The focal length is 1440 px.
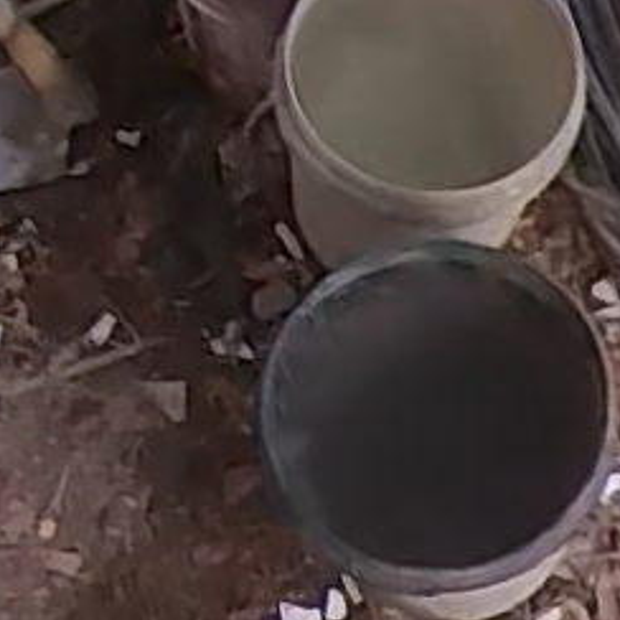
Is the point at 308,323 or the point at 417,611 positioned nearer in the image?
the point at 308,323

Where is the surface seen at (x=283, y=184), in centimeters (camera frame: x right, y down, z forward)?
(-3.1, -14.7, 170.4)

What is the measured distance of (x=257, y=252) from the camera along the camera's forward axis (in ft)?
5.68

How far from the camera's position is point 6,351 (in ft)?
5.58

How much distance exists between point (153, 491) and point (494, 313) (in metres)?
0.48

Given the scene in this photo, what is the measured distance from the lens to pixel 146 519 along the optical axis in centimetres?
156.6

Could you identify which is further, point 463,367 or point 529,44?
point 529,44

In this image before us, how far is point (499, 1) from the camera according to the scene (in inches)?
62.29

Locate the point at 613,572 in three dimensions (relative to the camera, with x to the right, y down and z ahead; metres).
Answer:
(0.319, 0.277, 1.510)

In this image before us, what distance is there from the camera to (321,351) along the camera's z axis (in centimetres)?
137.3

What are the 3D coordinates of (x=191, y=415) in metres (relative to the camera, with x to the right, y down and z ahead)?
(-0.134, 0.120, 1.636)

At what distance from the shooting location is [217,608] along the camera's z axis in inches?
60.88

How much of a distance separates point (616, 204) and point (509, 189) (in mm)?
308

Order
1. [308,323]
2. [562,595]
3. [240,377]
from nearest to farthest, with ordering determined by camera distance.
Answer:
[308,323] → [562,595] → [240,377]

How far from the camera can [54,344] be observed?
1693 mm

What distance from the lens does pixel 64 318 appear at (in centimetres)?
170.3

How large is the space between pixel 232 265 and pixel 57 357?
9.26 inches

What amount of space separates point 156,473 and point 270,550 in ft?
0.54

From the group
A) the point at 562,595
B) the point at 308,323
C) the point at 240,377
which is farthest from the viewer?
the point at 240,377

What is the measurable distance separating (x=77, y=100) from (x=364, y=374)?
2.093ft

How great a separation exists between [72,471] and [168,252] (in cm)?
30.0

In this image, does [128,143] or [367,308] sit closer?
[367,308]

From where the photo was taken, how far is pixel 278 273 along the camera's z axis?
1.71 meters
